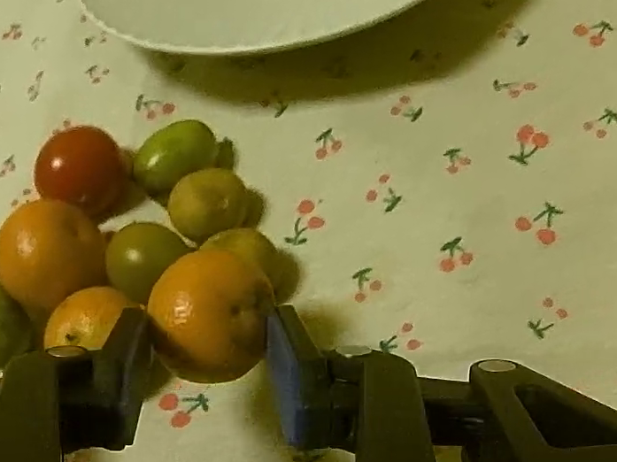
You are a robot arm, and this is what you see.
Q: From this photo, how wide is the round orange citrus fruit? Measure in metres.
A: My estimate is 0.026m.
